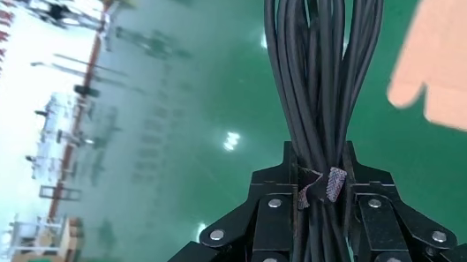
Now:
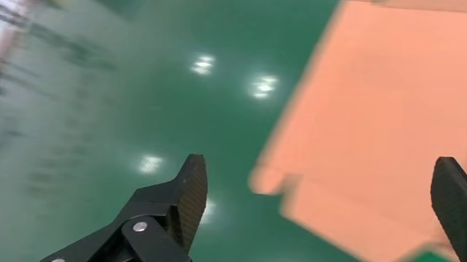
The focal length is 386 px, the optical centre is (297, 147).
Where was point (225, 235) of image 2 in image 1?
[367, 153]
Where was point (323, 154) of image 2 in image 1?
[464, 53]
